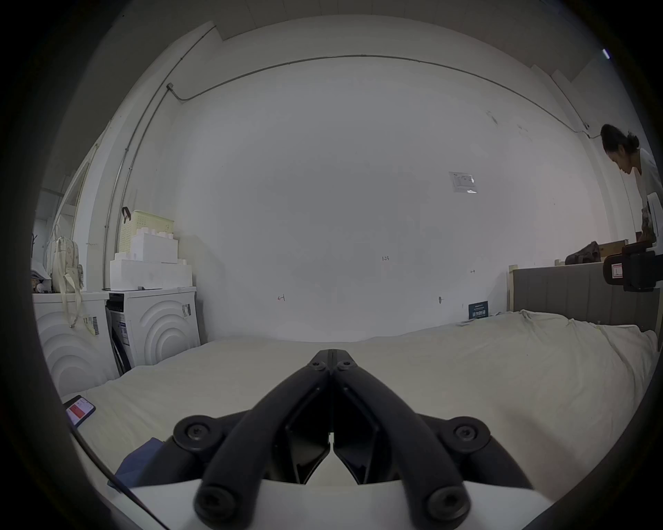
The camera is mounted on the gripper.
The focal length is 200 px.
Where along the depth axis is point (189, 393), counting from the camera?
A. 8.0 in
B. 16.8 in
B
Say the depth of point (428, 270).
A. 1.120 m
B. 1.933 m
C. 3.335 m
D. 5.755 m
A
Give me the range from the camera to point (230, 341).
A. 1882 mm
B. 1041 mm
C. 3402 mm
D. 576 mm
B
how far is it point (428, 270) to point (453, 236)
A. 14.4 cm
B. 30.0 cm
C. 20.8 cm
B
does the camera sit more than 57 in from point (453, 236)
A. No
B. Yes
A
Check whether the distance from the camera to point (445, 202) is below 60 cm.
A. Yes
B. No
B
